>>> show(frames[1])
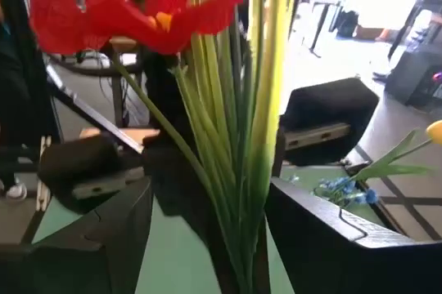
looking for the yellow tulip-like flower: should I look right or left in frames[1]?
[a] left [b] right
b
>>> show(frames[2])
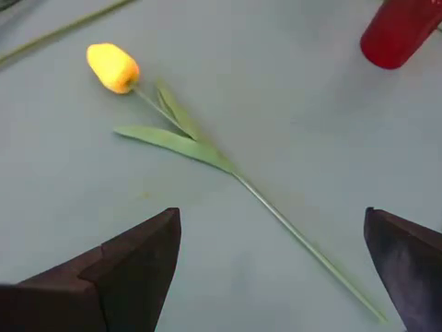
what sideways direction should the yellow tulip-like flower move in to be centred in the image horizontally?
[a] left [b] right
b
